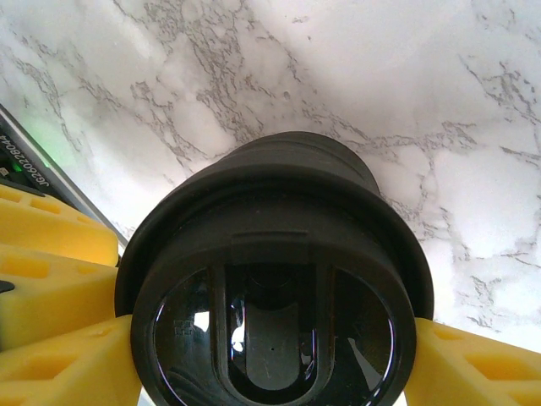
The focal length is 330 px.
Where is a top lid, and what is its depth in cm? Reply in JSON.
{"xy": [275, 321], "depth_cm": 7.8}
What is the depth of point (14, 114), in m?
0.22
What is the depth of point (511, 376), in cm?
6.8
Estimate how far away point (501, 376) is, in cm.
7.0
